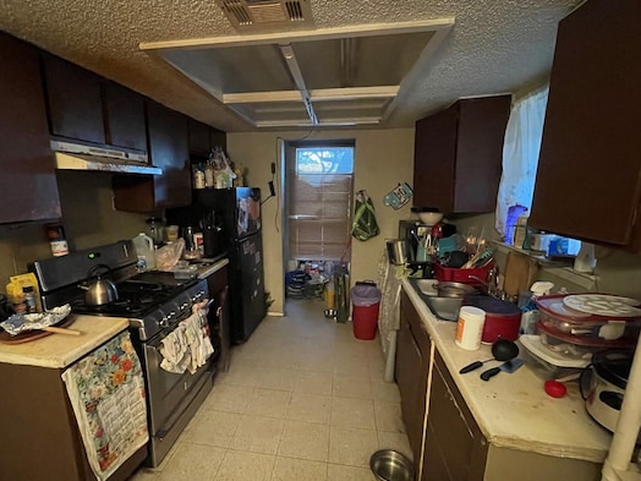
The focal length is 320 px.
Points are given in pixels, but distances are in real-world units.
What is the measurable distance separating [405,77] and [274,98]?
849 mm

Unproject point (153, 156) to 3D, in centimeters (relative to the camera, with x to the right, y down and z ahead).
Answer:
(-119, -59, 217)

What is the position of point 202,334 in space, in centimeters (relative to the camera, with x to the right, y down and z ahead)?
(-79, 63, 201)

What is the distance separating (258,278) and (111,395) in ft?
7.28

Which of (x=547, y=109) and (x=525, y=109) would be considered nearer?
(x=547, y=109)

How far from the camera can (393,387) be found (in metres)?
2.53

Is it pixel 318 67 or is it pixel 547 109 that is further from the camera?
pixel 318 67

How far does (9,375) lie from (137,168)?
3.93ft

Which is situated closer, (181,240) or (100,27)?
(100,27)

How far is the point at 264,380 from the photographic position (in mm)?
2522

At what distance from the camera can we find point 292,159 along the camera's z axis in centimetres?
415

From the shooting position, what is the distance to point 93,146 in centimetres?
165

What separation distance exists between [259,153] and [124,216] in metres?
1.72

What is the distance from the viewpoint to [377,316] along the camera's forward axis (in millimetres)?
3328

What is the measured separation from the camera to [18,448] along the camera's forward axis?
119cm

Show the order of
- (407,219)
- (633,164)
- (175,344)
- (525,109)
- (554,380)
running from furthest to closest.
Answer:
(407,219)
(525,109)
(175,344)
(554,380)
(633,164)

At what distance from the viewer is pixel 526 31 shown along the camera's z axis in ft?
4.46

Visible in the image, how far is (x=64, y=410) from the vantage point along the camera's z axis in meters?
1.13

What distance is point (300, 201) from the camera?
4229 mm

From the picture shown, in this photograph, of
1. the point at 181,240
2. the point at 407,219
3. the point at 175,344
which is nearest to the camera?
the point at 175,344

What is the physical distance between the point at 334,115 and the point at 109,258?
2.19 meters

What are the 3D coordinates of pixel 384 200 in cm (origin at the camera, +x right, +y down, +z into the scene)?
(68, -44, 362)

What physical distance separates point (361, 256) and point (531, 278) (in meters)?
2.08
